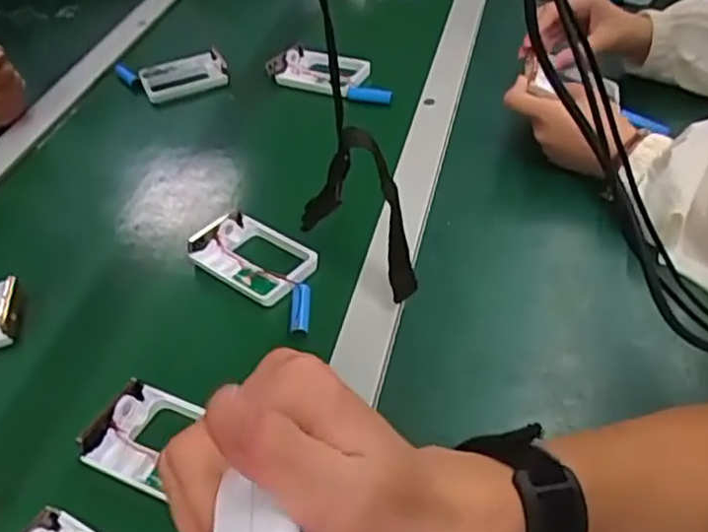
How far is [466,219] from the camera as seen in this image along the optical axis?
25.62 inches

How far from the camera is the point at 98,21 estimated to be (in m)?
1.496

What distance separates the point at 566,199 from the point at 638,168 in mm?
82

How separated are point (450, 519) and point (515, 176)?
48.2 cm

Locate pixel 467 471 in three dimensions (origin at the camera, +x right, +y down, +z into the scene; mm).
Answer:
(43, 77, 270)

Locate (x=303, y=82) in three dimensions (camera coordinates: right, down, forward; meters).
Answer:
(-0.062, -0.223, 0.874)

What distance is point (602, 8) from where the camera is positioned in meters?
0.713

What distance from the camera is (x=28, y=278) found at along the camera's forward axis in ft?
3.299

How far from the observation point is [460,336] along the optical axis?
54.7 centimetres

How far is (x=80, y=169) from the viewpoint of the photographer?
37.31 inches

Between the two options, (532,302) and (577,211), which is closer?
(532,302)

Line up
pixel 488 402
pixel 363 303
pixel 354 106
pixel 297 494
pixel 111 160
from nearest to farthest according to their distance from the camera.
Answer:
1. pixel 297 494
2. pixel 488 402
3. pixel 363 303
4. pixel 354 106
5. pixel 111 160

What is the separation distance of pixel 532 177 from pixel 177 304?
35.9cm

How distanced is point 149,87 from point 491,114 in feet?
1.432

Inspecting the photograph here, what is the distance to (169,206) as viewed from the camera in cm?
73.5

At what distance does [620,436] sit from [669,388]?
0.171 meters

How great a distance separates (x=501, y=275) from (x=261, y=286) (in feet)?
0.651

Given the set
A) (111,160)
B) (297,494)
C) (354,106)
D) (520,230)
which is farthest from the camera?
(111,160)

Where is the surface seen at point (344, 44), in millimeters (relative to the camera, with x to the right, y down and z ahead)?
(-18, -419, 1366)

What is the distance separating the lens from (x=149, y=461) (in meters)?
0.480

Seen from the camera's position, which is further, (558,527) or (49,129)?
(49,129)

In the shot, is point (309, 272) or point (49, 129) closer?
point (309, 272)

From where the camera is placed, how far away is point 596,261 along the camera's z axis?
60.7cm
